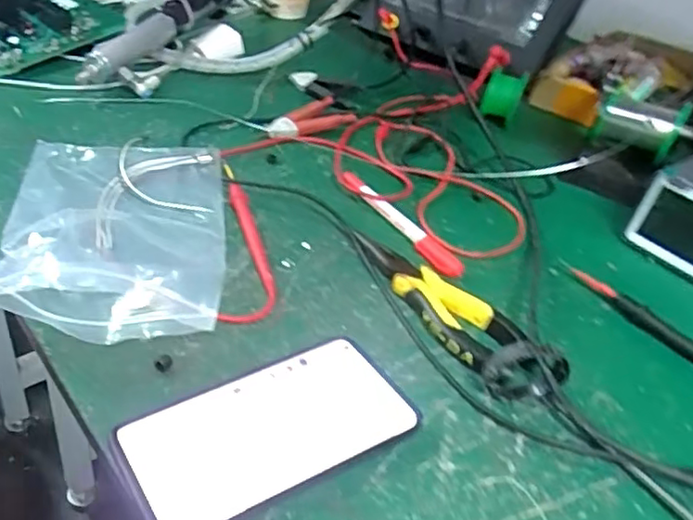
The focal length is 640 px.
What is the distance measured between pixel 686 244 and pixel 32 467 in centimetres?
108.3

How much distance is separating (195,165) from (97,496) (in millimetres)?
771

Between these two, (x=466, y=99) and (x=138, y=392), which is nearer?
(x=138, y=392)

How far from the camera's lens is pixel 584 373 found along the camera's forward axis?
438 mm

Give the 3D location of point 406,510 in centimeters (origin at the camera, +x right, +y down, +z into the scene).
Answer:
(2.7, 12.8, 33.7)

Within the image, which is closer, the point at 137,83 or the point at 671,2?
the point at 137,83

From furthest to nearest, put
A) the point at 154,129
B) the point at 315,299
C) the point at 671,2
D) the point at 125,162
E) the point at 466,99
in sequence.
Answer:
the point at 671,2 → the point at 466,99 → the point at 154,129 → the point at 125,162 → the point at 315,299

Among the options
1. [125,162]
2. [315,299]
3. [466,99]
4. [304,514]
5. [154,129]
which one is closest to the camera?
[304,514]

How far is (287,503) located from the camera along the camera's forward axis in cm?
32.1

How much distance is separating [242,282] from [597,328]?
0.244 meters

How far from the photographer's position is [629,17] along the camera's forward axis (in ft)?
2.669

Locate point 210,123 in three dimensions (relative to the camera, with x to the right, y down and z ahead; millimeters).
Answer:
(-137, -134, 614)

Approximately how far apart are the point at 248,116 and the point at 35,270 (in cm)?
32.8

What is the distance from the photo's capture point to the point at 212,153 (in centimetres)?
55.1

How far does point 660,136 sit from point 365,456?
39.8 cm

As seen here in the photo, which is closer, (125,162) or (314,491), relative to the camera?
(314,491)

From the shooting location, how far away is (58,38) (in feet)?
2.246

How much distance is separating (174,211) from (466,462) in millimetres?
269

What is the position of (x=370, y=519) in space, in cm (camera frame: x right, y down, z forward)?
(0.9, 13.1, 32.9)

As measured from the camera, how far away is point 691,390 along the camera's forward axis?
17.85 inches

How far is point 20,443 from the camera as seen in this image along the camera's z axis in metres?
1.120

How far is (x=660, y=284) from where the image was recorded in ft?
1.747

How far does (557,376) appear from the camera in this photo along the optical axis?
1.330ft
